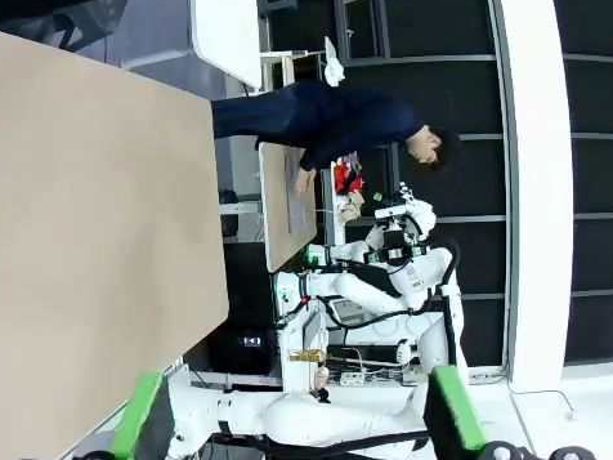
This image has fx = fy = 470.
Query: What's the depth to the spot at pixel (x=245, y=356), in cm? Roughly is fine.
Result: 323cm
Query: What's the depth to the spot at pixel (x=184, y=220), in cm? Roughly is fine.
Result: 104cm
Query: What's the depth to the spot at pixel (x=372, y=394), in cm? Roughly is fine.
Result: 433cm
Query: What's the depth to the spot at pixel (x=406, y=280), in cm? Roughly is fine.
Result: 121cm
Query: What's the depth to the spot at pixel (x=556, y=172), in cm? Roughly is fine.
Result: 454cm
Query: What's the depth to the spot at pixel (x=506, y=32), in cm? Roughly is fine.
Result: 446cm
